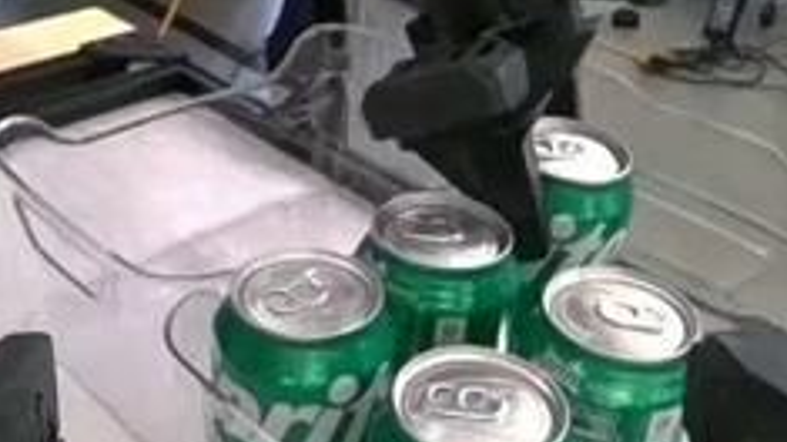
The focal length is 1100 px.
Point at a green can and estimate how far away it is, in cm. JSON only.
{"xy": [440, 236], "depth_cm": 42.2}
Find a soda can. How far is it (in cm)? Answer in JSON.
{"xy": [306, 336], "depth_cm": 36.4}
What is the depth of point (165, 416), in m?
0.515
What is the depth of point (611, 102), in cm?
270.7
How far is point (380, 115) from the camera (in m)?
0.415
